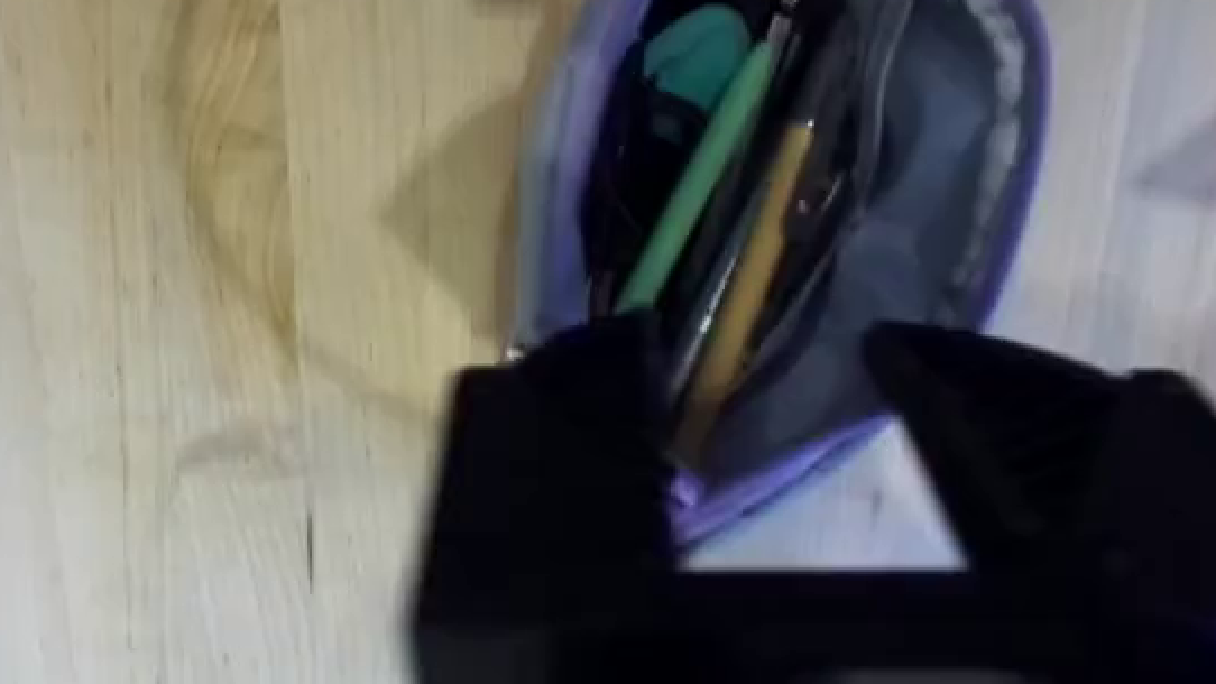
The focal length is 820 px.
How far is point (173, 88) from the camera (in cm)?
26.7
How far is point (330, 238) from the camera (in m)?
0.279
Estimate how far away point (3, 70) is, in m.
0.265
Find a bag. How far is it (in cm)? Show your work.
Pixel: (882, 19)
Opposite edges: (528, 145), (992, 299)
Span in the image = √((992 − 528)² + (299 − 145)²) = 489 px
Actual span ≈ 12.0 cm
Distance = focal length × actual span / span in the image = 820 × 12.0 / 489 = 20.1 cm
